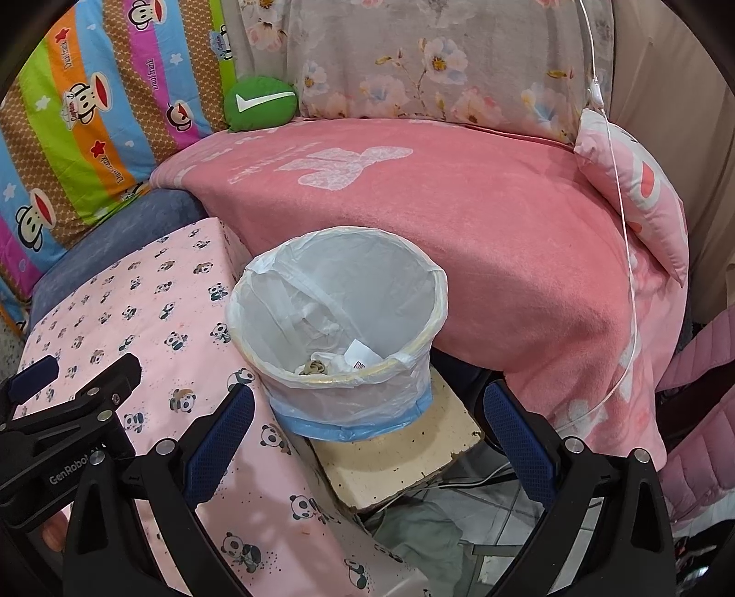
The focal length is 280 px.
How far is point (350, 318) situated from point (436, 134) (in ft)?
1.876

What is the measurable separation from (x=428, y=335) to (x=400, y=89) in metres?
0.944

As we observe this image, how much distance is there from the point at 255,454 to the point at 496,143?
82.0 cm

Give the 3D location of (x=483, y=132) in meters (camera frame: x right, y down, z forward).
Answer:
(0.343, -0.532, 0.687)

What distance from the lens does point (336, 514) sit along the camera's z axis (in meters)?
0.231

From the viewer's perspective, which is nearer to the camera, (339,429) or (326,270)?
(339,429)

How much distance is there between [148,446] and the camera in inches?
7.52

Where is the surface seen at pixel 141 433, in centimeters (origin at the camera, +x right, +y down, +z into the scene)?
(-23.2, 12.7, 19.9)

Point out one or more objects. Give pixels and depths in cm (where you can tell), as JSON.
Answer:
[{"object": "pink blanket", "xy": [483, 221], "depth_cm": 35.0}, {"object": "small brownish scrap", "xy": [313, 368]}, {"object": "trash bin", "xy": [340, 331], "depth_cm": 50.2}, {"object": "thin white cable", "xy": [620, 207]}, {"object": "pale block", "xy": [404, 450], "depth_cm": 41.3}]

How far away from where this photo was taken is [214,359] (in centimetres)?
26.3

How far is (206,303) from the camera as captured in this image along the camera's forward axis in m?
0.325

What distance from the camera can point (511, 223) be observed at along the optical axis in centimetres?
34.4

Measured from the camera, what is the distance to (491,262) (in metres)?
0.309

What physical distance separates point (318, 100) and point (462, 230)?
1.054m

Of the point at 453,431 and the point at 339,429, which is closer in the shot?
the point at 339,429

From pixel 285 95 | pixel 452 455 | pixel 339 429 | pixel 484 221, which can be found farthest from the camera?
pixel 285 95

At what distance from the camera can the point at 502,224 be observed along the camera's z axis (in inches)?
13.56

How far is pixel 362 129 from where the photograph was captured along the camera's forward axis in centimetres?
75.9
